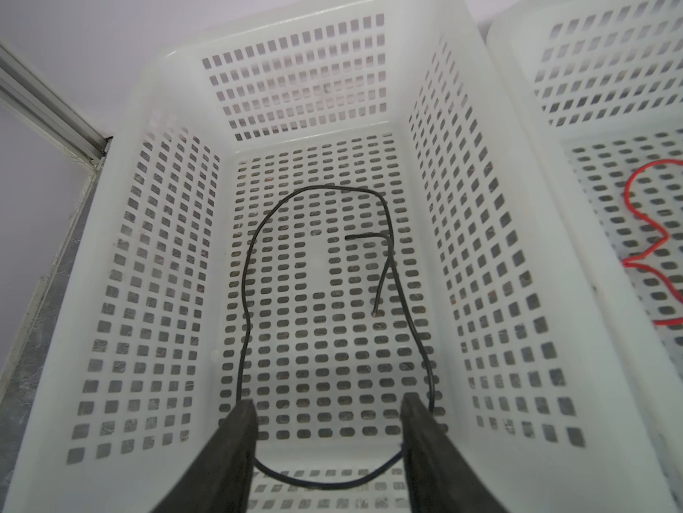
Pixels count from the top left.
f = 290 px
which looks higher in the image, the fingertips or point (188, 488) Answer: The fingertips are higher in the image.
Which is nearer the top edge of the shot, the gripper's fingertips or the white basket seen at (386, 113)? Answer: The white basket seen at (386, 113) is nearer the top of the shot than the gripper's fingertips.
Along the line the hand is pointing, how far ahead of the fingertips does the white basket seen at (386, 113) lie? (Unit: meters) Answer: 0.257 meters or so.
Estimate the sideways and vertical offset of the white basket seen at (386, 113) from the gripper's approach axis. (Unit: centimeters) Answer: It's 6.9 centimeters to the right and 7.5 centimeters up.
